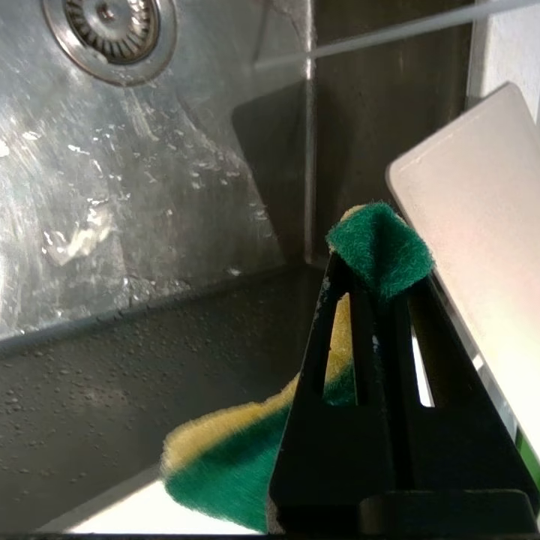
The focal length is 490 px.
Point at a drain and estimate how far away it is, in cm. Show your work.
Location: (115, 34)
Edges: (58, 42), (175, 42)
Span in pixels = 175 - 58 = 117 px
Actual span ≈ 10.3 cm
Distance = focal length · actual span / span in pixels = 490 · 10.3 / 117 = 43.1 cm
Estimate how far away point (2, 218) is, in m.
0.377
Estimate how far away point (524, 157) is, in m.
0.469
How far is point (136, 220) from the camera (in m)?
0.459
